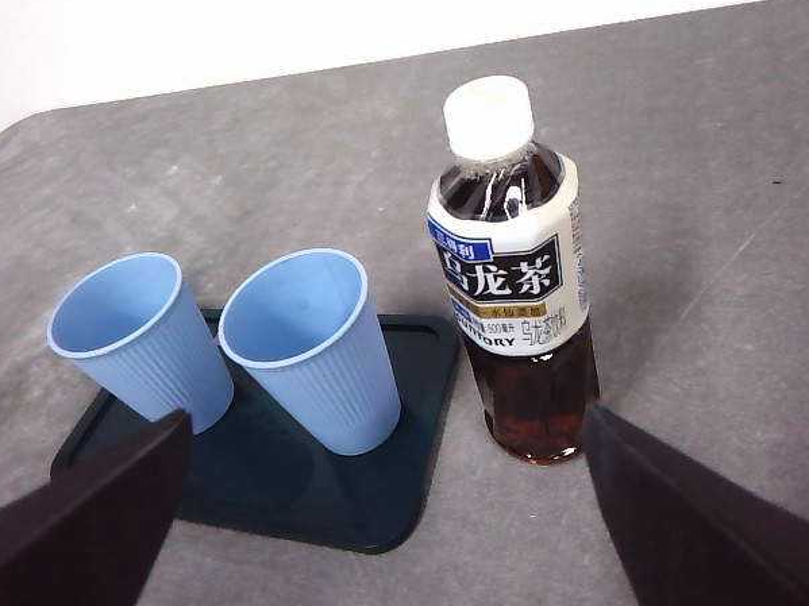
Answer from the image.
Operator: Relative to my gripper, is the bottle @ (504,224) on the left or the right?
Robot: Hmm, right.
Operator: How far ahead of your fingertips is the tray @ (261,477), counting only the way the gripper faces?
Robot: Still 20.0 cm.
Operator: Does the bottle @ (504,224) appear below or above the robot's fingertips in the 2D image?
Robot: The bottle @ (504,224) appears above the robot's fingertips in the 2D image.
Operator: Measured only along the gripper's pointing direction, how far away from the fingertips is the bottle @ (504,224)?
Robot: The bottle @ (504,224): 10.9 cm.
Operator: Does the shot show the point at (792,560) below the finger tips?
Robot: Yes.
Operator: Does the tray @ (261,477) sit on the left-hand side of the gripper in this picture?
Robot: yes
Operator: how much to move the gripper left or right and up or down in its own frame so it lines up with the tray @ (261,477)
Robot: Shift 7.8 cm to the left and 17.5 cm down.
